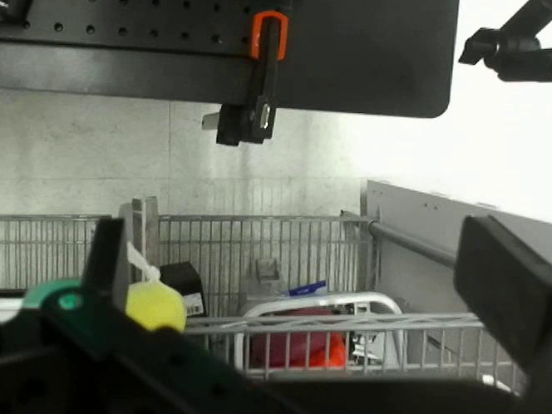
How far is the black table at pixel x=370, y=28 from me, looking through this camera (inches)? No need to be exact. 21 in
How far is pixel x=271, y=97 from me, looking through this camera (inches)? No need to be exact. 19 in
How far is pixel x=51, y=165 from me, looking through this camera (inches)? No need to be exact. 46 in
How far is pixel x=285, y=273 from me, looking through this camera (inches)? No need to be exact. 49 in
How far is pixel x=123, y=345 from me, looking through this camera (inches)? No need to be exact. 4 in
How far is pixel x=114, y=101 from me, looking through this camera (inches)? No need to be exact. 46 in
